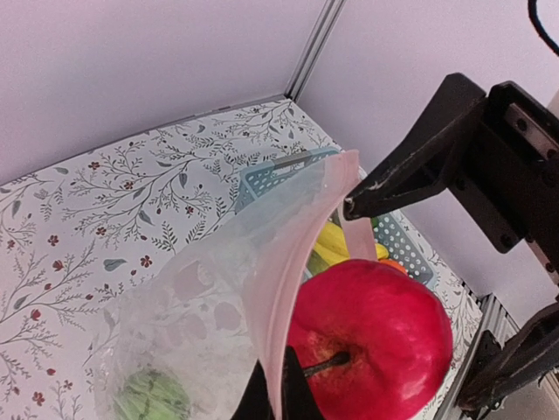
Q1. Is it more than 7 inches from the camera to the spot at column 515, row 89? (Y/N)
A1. N

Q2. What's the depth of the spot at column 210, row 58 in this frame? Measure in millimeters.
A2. 497 millimeters

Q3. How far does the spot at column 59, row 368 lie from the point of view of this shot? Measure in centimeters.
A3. 25.0 centimeters

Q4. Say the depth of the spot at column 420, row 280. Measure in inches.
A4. 17.1 inches

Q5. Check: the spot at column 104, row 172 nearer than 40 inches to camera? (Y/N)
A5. Y

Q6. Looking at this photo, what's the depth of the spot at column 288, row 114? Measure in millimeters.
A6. 681 millimeters

